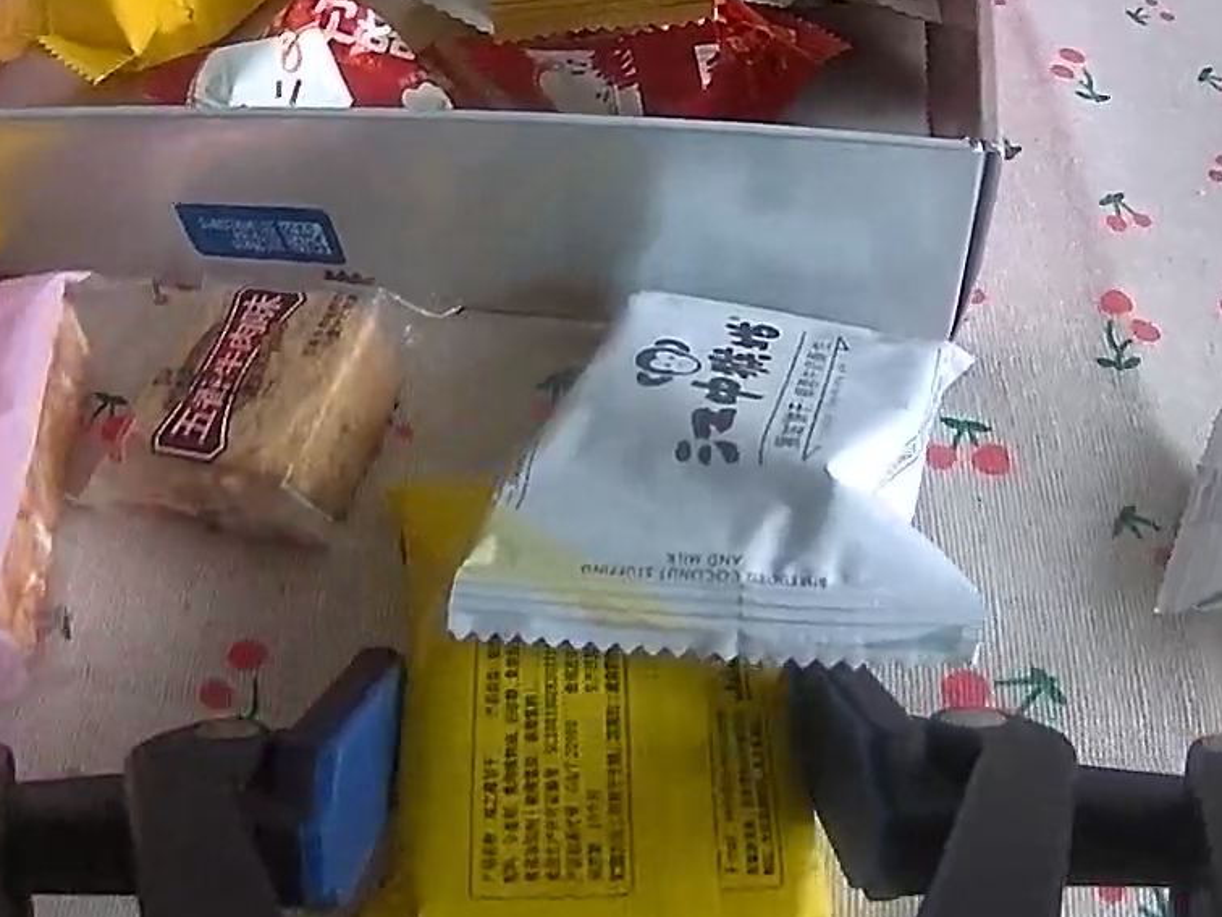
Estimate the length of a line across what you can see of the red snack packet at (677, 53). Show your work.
Actual span ≈ 7.7 cm
Endpoints: (437, 43), (828, 60)
Span in pixels = √((828 − 437)² + (60 − 43)²) = 391 px
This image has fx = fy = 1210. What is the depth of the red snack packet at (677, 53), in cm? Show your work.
Depth = focal length × actual span ÷ span in pixels = 1210 × 7.7 ÷ 391 = 23.8 cm
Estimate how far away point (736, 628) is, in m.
0.13
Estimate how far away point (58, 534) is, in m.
0.19
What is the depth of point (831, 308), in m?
0.20
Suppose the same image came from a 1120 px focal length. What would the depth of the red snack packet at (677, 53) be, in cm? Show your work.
Depth = focal length × actual span ÷ span in pixels = 1120 × 7.7 ÷ 391 = 22.1 cm
